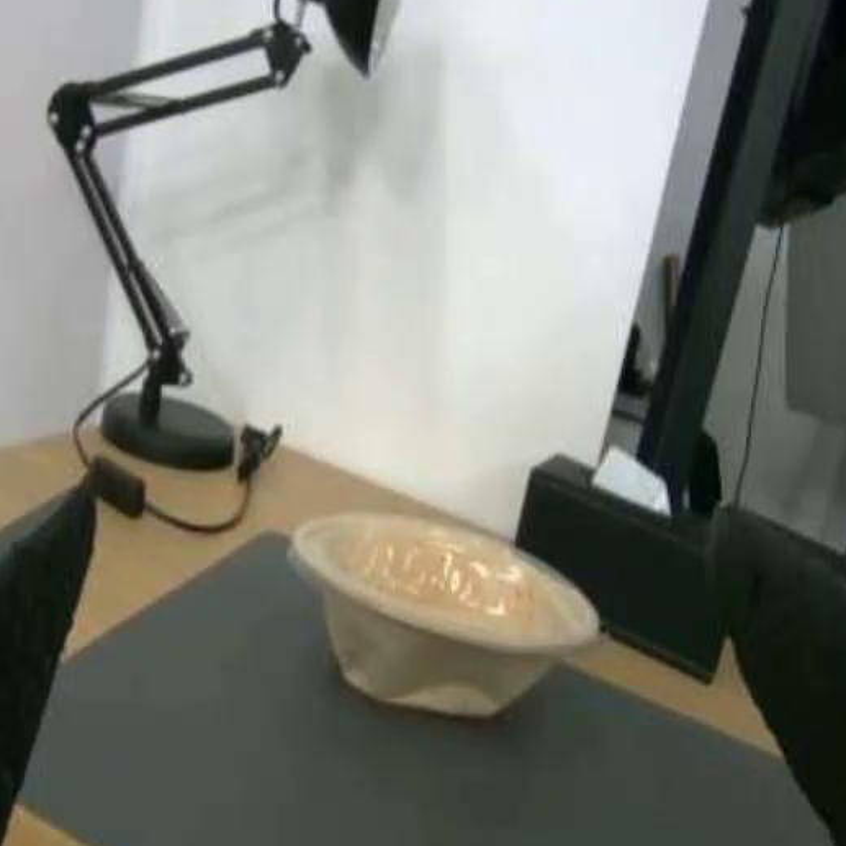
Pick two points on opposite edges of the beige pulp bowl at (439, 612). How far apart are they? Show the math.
Actual size ≈ 12.2 cm
Edge pixels: (420, 707), (456, 529)
Size in pixels = √((456 - 420)² + (707 - 529)²) = 182 px
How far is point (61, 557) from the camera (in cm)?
11.5
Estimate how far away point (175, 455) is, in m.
0.832
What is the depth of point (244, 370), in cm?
104.4
